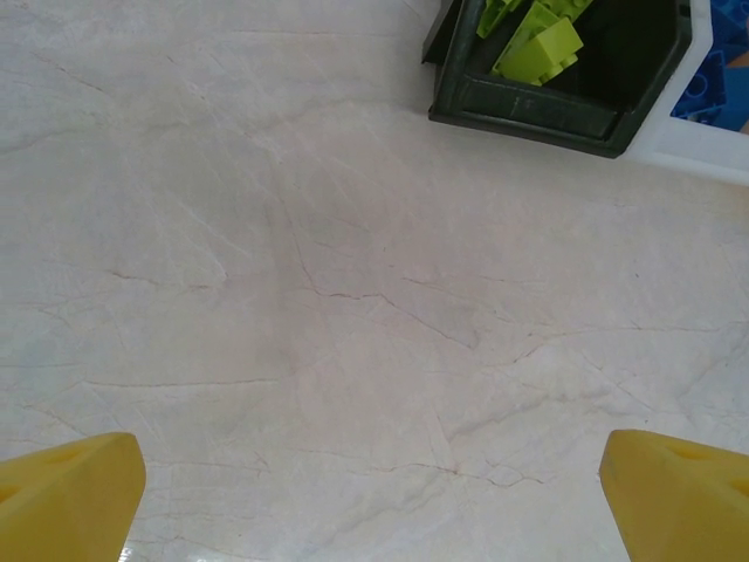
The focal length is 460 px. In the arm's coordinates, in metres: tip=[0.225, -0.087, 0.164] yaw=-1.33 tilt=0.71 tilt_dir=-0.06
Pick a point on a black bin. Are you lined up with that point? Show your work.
Black bin: pixel (591, 110)
Spot straight below the gripper: (298, 415)
Error right in the image ≈ 0.153 m
Error up in the image ≈ 0.162 m
Image right, in the arm's axes = (cos(yaw), sin(yaw)) = (cos(-1.33), sin(-1.33)) = (0.238, -0.971)
Image up, in the arm's axes = (-sin(yaw), cos(yaw)) = (0.971, 0.238)
Move = error right * image right + error up * image up = 0.153 * (0.238, -0.971) + 0.162 * (0.971, 0.238) = (0.194, -0.110) m
New position = tip + move = (0.225, -0.087) + (0.194, -0.110) = (0.419, -0.197) m
Length of the move = sqrt(0.194^2 + (-0.110)^2) = 0.223 m
Lined up (within 0.02 m)? 0.223 >= 0.02, so no
